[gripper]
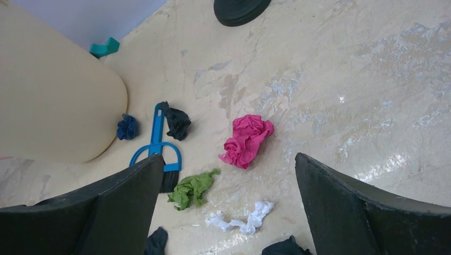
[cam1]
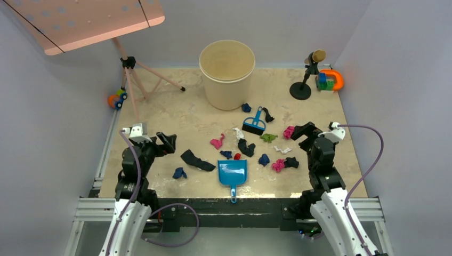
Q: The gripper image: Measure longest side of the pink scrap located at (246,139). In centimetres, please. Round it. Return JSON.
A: {"answer_cm": 7}
